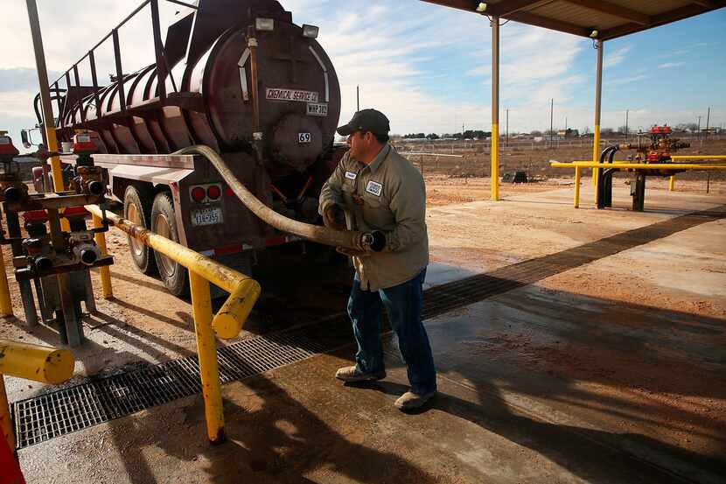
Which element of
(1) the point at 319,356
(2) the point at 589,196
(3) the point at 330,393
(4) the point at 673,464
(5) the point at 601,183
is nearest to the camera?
(4) the point at 673,464

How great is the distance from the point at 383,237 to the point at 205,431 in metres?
1.64

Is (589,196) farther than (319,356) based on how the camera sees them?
Yes

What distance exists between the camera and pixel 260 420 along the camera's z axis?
9.95 feet

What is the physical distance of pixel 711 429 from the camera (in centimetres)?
283

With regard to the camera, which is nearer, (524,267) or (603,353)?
(603,353)

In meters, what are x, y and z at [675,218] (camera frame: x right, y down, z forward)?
(6.50, -0.49, 9.88)

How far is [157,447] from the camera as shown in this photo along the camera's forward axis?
280cm

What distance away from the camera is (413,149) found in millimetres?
61844

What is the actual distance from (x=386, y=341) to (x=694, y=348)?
2.54m

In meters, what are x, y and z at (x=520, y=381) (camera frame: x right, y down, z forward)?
(1.14, 1.01, 3.46)

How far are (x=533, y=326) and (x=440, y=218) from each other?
626 centimetres

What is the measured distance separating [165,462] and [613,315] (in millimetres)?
4127

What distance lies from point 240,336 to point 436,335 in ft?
5.93

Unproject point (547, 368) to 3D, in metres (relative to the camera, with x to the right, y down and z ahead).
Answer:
(1.42, 0.97, 3.66)

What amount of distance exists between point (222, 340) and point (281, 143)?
2161 mm

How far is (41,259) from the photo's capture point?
3.48 meters

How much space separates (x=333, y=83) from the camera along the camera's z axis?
5.69m

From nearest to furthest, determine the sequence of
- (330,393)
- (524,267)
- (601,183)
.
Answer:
(330,393)
(524,267)
(601,183)

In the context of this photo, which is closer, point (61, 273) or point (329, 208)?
point (329, 208)

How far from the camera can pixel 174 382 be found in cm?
358

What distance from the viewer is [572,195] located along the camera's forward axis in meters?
14.0

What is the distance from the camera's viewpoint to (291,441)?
281 centimetres
